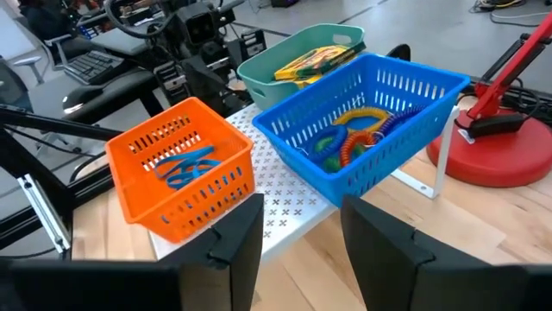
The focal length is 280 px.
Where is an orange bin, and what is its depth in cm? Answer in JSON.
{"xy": [173, 212], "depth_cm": 22.0}
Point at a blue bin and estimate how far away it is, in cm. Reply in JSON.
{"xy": [388, 83], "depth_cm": 28.7}
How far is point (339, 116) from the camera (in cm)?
30.4
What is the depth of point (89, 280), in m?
0.04
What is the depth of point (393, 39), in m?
2.84
